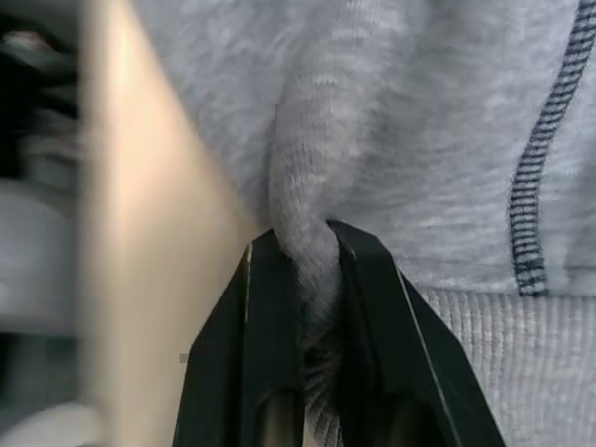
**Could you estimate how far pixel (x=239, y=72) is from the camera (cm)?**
9.1 cm

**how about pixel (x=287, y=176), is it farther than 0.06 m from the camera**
yep

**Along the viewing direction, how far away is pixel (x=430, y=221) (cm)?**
9.4 cm

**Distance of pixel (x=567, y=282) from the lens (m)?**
0.094 m

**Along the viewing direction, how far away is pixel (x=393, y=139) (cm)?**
8.8 cm

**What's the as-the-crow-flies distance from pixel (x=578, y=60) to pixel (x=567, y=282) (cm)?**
4.2 cm

